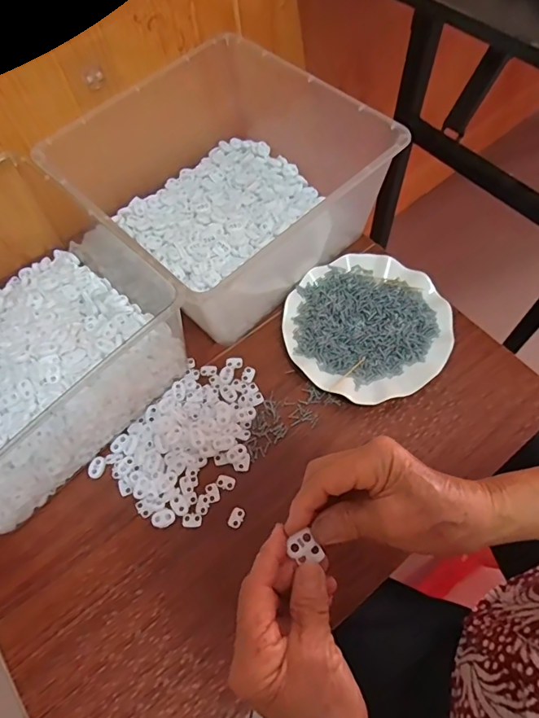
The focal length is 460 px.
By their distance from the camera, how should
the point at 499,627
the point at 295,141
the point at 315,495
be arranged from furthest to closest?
1. the point at 295,141
2. the point at 499,627
3. the point at 315,495

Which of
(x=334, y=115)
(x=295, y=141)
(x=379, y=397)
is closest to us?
(x=379, y=397)

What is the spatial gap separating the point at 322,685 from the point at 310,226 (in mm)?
457

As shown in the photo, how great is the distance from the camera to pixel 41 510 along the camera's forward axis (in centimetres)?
47.1

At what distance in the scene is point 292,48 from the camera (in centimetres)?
67.3

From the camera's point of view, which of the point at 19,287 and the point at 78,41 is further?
the point at 19,287

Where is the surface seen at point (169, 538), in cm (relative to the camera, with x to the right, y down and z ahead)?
(-9.7, 17.5, 45.1)

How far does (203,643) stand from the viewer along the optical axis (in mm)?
416

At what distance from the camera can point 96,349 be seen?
1.670ft

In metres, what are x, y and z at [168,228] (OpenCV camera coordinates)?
(-0.133, -0.171, 0.605)

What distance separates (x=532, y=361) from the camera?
7.453ft

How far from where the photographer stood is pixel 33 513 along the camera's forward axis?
1.538ft

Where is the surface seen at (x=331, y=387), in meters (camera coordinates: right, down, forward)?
(0.066, 0.030, 0.489)

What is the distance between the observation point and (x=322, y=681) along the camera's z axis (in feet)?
0.810

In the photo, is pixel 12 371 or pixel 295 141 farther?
pixel 295 141

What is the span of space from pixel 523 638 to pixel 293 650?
0.171 m

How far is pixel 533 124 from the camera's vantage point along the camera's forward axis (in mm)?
1334

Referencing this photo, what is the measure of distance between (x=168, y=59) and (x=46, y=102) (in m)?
0.162

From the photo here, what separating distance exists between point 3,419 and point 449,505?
1.434 ft

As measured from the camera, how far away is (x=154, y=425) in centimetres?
48.8

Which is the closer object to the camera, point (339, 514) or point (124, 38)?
point (339, 514)

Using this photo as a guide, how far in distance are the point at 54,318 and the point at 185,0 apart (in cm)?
39.6

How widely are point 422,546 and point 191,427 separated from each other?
274mm
